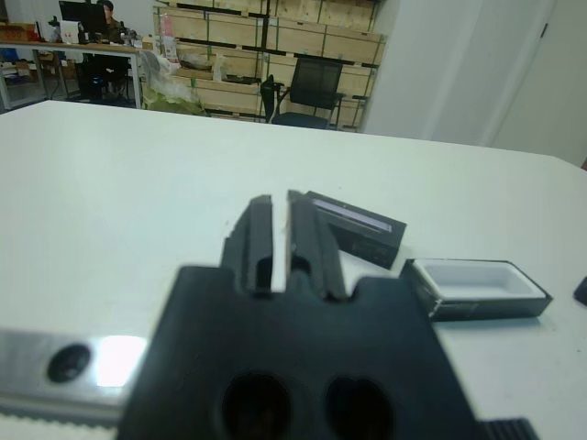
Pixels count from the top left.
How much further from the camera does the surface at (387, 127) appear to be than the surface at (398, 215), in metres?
approx. 2.42 meters
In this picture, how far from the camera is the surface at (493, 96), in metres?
approx. 2.40 meters
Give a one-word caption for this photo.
Workspace
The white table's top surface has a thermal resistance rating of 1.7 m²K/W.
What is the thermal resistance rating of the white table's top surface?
1.7 m²K/W
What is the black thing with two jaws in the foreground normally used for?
It is used for gripping and picking up objects.
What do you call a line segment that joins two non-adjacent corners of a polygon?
It is called a diagonal.
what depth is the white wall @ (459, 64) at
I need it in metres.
approx. 2.35 meters
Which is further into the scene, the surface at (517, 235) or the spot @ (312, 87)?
the spot @ (312, 87)
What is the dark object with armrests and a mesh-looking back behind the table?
It is a chair.
